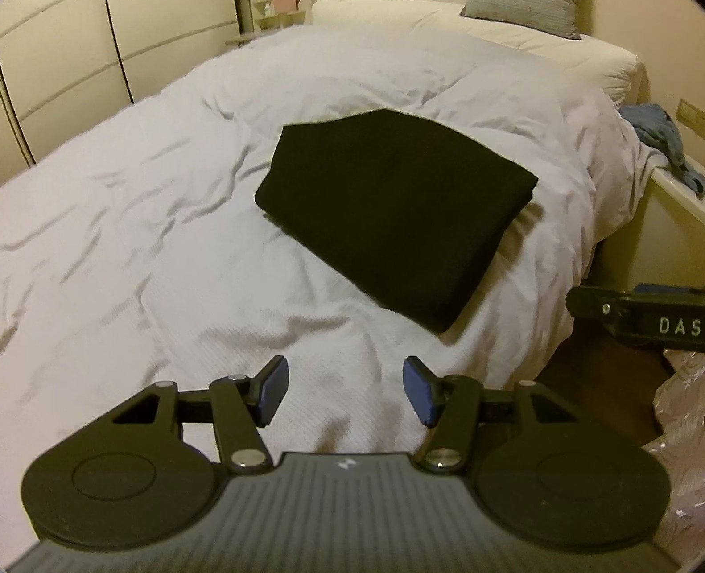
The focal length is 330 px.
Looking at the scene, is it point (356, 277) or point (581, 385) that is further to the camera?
point (581, 385)

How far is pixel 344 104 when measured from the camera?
0.55 metres

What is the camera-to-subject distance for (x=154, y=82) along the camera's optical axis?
1.53m

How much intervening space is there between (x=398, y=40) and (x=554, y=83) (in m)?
0.50

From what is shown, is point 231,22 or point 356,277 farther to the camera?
point 231,22

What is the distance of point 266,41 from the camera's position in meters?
0.98

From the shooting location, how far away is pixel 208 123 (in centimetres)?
60.7

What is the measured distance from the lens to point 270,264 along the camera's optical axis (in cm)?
31.2

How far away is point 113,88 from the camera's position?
1367 mm

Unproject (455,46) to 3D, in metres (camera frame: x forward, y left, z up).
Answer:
(0.751, -0.307, 0.701)

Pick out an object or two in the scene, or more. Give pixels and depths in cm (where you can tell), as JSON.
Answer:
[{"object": "black garment", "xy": [389, 207]}, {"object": "white duvet", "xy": [152, 230], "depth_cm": 38.3}, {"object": "plastic bag", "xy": [683, 421]}]

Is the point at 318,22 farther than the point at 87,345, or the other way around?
the point at 318,22

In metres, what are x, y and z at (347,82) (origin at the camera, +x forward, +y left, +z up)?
(0.579, 0.010, 0.410)

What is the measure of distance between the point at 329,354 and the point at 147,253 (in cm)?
27.0

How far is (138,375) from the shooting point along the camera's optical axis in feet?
0.73

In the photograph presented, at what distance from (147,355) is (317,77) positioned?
62.2cm

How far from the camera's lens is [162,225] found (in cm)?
38.6

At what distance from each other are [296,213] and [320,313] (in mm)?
121
